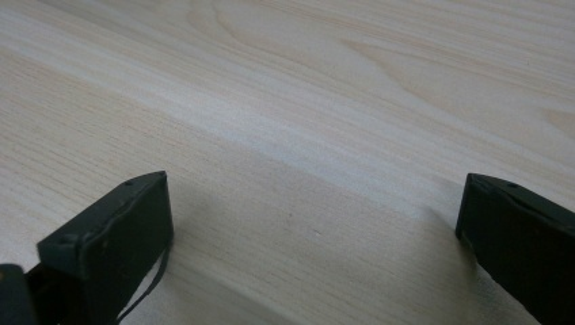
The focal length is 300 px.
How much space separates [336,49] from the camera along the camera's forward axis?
0.446ft

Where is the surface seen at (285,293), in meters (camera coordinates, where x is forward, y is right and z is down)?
(0.090, 0.000, 0.040)

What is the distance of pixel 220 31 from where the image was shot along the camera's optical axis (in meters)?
0.142

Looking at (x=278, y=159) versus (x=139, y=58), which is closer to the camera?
(x=278, y=159)

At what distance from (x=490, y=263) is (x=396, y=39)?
10.5 centimetres

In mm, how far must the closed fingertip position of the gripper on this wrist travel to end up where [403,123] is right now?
44

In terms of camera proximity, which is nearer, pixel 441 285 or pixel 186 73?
pixel 441 285

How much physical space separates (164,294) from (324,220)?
55mm

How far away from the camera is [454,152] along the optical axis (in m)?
0.111

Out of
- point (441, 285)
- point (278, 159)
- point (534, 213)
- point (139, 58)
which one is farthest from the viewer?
point (139, 58)

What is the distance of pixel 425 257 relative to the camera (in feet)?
0.309

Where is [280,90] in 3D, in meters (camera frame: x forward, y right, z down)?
(0.125, -0.003, -0.031)

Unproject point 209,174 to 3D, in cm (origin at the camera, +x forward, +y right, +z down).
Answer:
(10.8, -2.8, 0.4)

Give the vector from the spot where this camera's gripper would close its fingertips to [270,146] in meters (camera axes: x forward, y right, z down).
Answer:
(0.000, -0.015, -0.012)

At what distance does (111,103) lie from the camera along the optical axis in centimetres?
12.3

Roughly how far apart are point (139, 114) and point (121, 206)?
0.232 ft

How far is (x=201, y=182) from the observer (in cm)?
10.6

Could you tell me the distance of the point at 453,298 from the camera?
0.089m

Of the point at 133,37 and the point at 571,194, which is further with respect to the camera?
the point at 133,37

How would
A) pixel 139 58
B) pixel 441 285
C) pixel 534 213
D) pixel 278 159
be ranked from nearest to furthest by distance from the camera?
pixel 534 213, pixel 441 285, pixel 278 159, pixel 139 58

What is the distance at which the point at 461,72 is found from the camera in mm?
129

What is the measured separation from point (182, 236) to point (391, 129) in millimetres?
87

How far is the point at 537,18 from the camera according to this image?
146mm

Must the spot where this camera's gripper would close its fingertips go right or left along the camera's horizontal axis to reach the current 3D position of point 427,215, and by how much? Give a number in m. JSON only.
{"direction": "right", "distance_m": 0.039}

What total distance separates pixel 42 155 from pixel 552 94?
0.681 ft

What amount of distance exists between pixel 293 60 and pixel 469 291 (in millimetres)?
110

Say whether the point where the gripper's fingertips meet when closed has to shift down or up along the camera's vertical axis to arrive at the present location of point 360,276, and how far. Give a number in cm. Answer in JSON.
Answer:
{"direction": "down", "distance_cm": 2.9}
